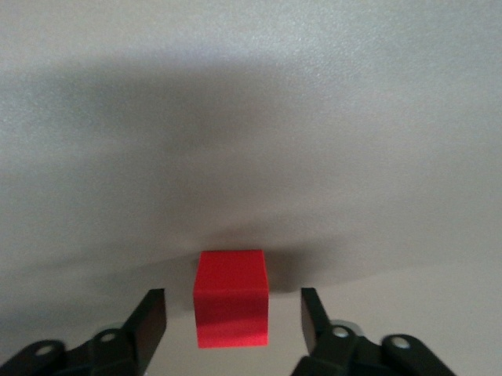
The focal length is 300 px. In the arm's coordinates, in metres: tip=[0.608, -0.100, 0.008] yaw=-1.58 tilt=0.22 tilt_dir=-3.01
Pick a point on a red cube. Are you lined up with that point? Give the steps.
Red cube: at (231, 298)
Where the gripper would land: (232, 299)
Gap right in the picture ≈ 0.001 m
Gap up in the picture ≈ 0.016 m
Picture right, in the arm's axes = (cos(yaw), sin(yaw)) = (cos(-1.58), sin(-1.58)) = (-0.009, -1.000)
Picture up, in the arm's axes = (-sin(yaw), cos(yaw)) = (1.000, -0.009)
Move = gap right × picture right + gap up × picture up = 0.001 × (-0.009, -1.000) + 0.016 × (1.000, -0.009) = (0.016, -0.001) m
Goal = tip + move = (0.608, -0.100) + (0.016, -0.001) = (0.624, -0.101) m
Distance to move = √(0.016² + (-0.001)²) = 0.016 m
Lined up (within 0.02 m)? 0.016 < 0.02, so yes
